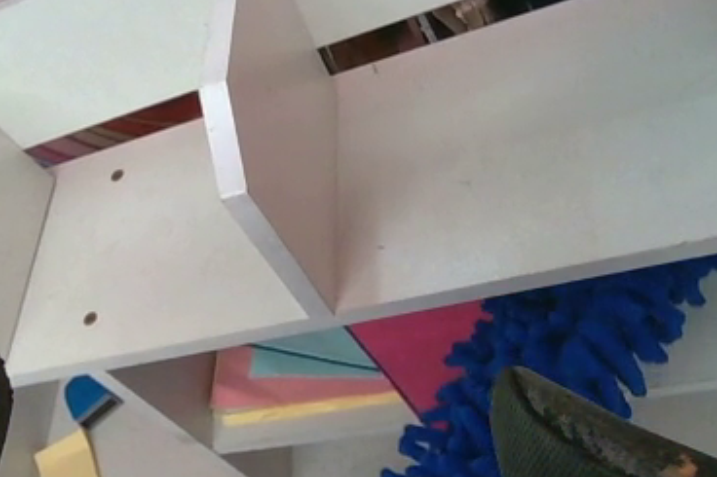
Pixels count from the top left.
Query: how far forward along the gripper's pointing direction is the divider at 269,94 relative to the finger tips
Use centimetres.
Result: 17.0 centimetres
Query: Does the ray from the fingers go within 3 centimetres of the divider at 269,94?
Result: no
